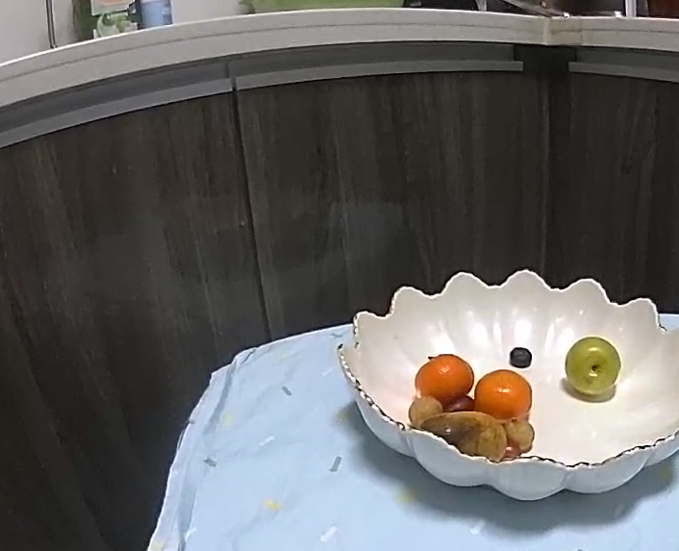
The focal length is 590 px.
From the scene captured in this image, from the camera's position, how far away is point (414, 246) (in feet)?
2.416

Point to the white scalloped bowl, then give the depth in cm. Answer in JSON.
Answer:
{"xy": [638, 463], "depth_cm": 30.7}

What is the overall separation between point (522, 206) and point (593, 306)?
0.325 metres

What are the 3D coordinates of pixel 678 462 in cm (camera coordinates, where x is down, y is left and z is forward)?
(12.9, -25.2, 37.1)

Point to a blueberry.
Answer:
(522, 355)

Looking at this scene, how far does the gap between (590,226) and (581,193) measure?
0.047 metres

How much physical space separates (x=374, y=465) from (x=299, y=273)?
0.994 ft

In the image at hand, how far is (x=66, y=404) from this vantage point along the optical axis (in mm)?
566

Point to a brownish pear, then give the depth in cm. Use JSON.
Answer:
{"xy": [469, 432], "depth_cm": 33.8}

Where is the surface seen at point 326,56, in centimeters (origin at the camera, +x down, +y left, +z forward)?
(-24.0, 1.7, 61.3)

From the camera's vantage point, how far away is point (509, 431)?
1.296 ft

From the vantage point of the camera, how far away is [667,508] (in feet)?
1.082

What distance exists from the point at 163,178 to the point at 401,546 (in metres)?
0.411

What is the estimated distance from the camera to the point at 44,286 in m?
0.529

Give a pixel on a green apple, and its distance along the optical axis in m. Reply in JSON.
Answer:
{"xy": [591, 367], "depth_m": 0.438}

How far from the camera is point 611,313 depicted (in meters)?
0.498

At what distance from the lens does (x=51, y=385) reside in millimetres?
554

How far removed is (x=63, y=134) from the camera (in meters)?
0.504

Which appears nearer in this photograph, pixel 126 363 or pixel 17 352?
pixel 17 352

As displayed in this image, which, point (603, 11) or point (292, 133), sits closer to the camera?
point (292, 133)

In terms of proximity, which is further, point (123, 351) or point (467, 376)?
point (123, 351)
